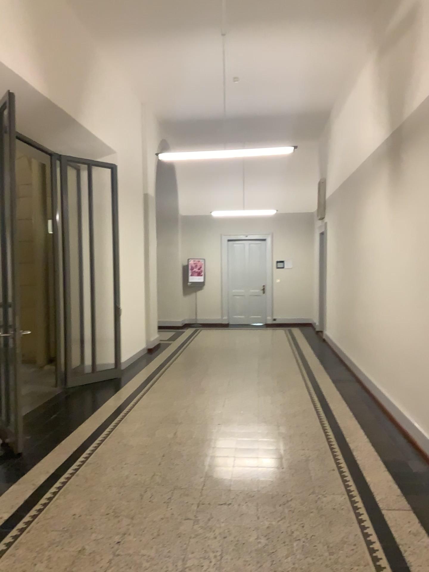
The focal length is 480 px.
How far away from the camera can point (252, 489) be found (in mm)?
3385

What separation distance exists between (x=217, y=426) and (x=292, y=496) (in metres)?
1.46

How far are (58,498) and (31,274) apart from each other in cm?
199

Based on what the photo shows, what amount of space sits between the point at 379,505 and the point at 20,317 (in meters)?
3.26

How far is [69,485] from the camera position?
3.49 metres

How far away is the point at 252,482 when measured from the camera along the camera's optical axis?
11.4 feet

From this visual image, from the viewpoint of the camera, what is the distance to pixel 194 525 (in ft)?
9.68

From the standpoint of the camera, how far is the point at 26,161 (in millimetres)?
4430

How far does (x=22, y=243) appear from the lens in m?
4.19

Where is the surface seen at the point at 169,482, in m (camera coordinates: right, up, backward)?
(-0.32, -1.49, -3.50)

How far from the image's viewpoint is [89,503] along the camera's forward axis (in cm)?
324

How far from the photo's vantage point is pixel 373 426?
4602 millimetres

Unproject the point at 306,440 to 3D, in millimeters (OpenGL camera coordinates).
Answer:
(833, -1444, -4297)

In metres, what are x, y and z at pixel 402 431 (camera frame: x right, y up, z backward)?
(1.77, -1.42, -4.48)

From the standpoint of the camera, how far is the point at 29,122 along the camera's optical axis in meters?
4.57
